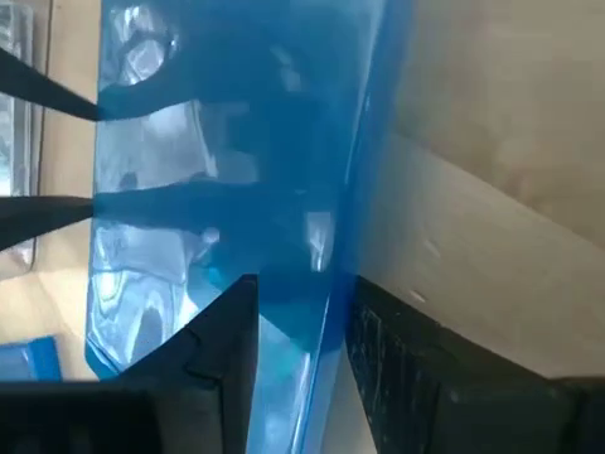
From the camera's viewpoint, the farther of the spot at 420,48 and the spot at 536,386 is the spot at 420,48.
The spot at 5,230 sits 132 mm from the camera.
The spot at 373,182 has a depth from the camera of 109 mm.
